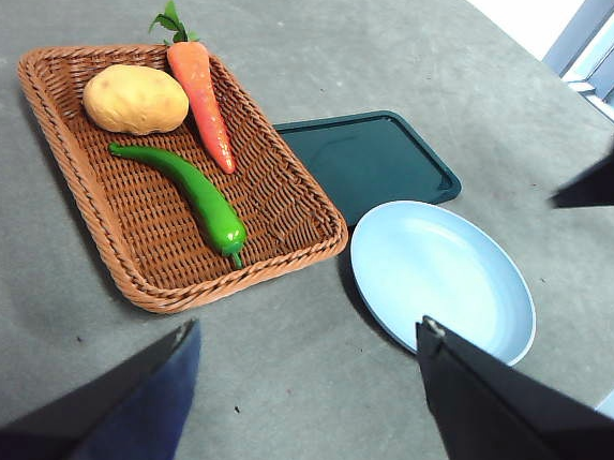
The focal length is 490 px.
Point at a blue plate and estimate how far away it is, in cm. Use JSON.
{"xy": [499, 287], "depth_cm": 52.4}
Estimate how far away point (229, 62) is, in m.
0.642
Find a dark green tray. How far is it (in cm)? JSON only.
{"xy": [367, 165], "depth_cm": 59.0}
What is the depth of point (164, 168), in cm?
44.3
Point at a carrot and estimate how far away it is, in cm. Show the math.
Position in the image: (206, 99)
Endpoints: (165, 10), (234, 159)
Apparent span = sqrt((234 - 165)**2 + (159 - 10)**2) = 164 px
True span ~ 16.7 cm
Depth = focal length * true span / apparent span = 490 * 16.7 / 164 = 49.9 cm
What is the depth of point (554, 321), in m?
0.529
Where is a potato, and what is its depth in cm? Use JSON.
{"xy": [135, 99], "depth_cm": 44.3}
